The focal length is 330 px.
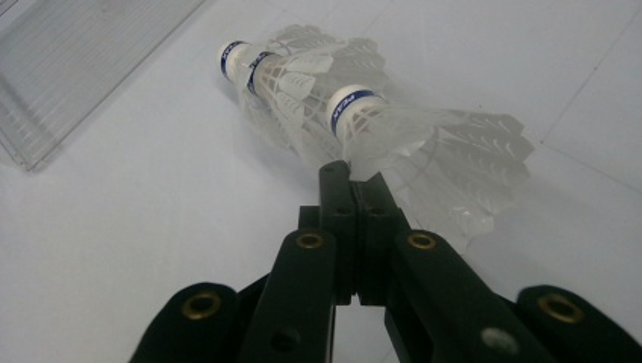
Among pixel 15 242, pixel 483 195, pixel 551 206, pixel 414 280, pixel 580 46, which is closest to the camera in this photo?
pixel 414 280

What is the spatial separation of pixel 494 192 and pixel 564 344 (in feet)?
0.263

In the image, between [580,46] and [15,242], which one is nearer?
[580,46]

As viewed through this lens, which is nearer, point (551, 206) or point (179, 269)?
point (551, 206)

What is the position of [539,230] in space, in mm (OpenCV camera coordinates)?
(100, 22, 149)

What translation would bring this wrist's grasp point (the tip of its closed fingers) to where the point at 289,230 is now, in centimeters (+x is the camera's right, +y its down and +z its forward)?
(-2.5, 1.9, 6.0)

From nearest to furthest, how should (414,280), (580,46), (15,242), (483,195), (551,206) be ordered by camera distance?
(414,280) → (483,195) → (551,206) → (580,46) → (15,242)

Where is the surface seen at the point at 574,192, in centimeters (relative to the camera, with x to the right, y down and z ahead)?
(11.7, 0.5, 15.1)

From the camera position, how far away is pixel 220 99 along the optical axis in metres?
0.213

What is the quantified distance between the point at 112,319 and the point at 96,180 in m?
0.089

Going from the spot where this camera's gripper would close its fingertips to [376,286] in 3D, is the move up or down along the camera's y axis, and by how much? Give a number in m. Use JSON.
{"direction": "down", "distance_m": 0.019}

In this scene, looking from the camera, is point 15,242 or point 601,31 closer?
point 601,31

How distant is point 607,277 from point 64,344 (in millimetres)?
267

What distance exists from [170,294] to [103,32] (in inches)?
8.59

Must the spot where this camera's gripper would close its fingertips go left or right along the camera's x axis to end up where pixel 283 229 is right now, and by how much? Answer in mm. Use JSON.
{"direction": "left", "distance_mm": 28}

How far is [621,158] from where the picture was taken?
0.152 metres

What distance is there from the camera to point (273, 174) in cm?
18.6

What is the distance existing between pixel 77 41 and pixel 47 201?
5.34 inches

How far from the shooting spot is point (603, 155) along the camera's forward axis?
154mm

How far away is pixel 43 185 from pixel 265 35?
0.181 metres

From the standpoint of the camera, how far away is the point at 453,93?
181 mm

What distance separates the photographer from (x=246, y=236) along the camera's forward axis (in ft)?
0.580

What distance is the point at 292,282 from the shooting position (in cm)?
6.1

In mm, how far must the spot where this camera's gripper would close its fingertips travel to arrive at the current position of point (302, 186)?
70

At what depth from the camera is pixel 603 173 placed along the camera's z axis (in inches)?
5.97

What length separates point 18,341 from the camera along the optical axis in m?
0.184

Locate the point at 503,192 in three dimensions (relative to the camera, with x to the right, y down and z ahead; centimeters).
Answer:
(6.8, 0.4, 12.2)
